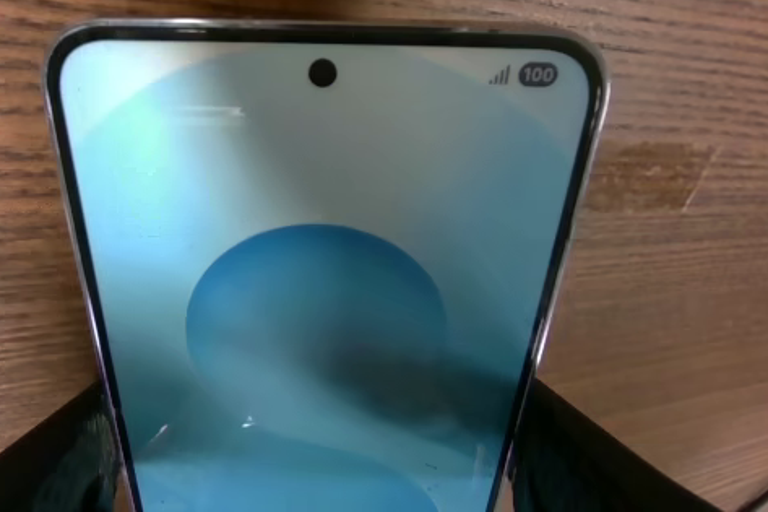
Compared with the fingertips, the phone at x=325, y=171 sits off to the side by 2 millimeters right.
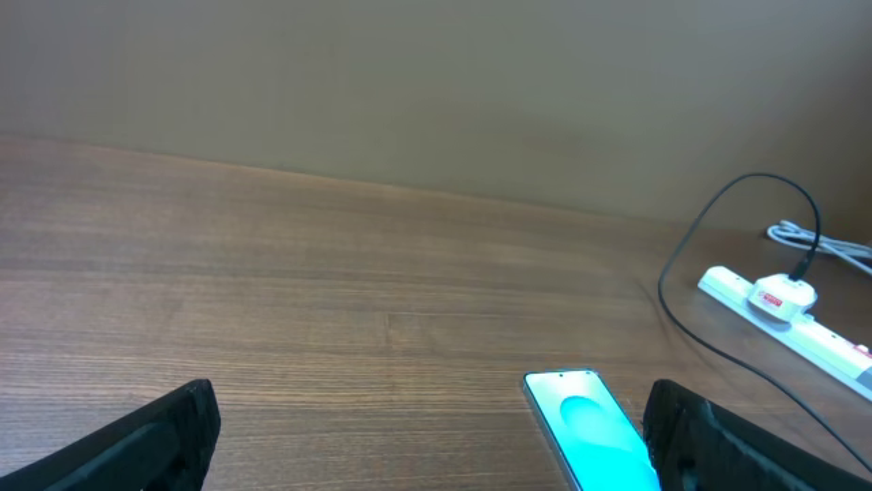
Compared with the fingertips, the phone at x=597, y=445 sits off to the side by 111 millimeters right.
